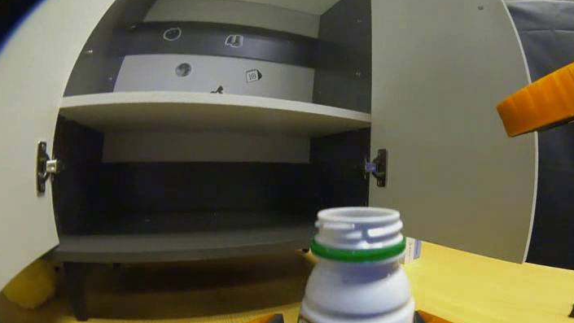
What's the depth to the point at (x=459, y=124), in metres?
0.258
From where the camera sits, does the point at (x=181, y=235) lie nearer than the point at (x=452, y=162)?
Nope
What's the range from the camera to the point at (x=313, y=10), in metres?
0.678
